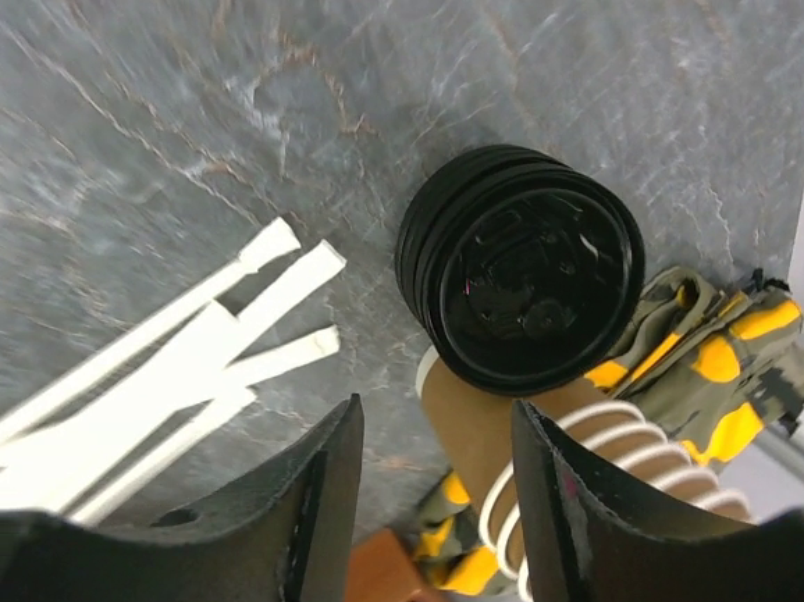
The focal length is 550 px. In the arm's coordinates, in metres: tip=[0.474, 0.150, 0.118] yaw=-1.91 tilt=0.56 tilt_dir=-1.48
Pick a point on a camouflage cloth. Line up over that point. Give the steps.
Camouflage cloth: at (712, 364)
Spot straight below the gripper: (320, 266)
Gap right in the image ≈ 0.234 m
Gap up in the image ≈ -0.120 m
Image right, in the arm's axes = (cos(yaw), sin(yaw)) = (cos(-1.91), sin(-1.91)) = (-0.333, -0.943)
Image up, in the arm's axes = (-sin(yaw), cos(yaw)) = (0.943, -0.333)
Move = gap right × image right + gap up × image up = 0.234 × (-0.333, -0.943) + (-0.120) × (0.943, -0.333) = (-0.191, -0.181) m
Goal = tip + move = (0.474, 0.150) + (-0.191, -0.181) = (0.283, -0.031) m
Distance to move = √((-0.191)² + (-0.181)²) = 0.263 m
Lined up before the move (within 0.02 m)? 0.263 ≥ 0.02, so no
